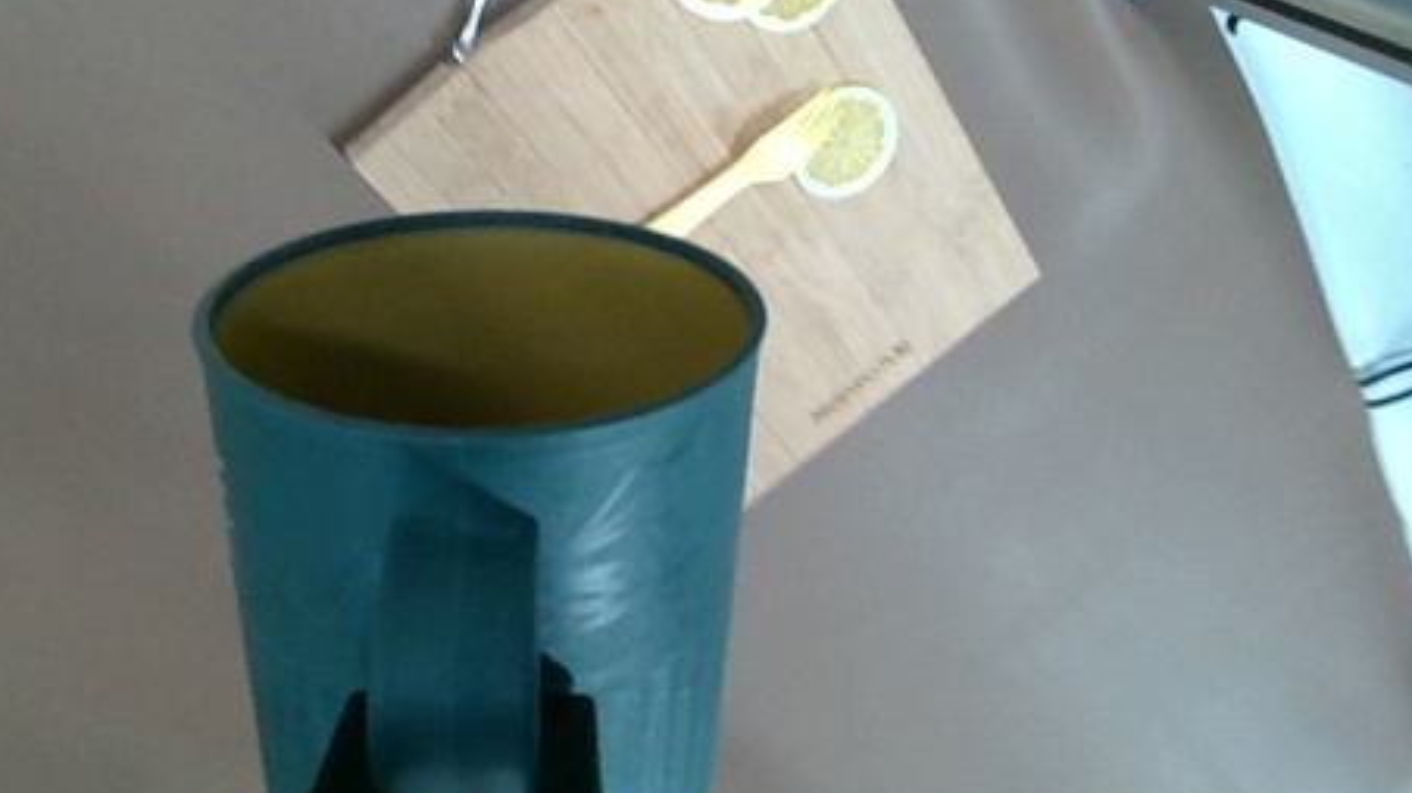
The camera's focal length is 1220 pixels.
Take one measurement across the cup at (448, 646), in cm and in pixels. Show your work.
True size ≈ 6.7 cm
Edge pixels: (252, 677), (727, 604)
Apparent size = √((727 - 252)² + (677 - 604)²) = 481 px
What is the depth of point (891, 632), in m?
0.854
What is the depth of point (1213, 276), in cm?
76.2
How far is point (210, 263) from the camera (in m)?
0.552
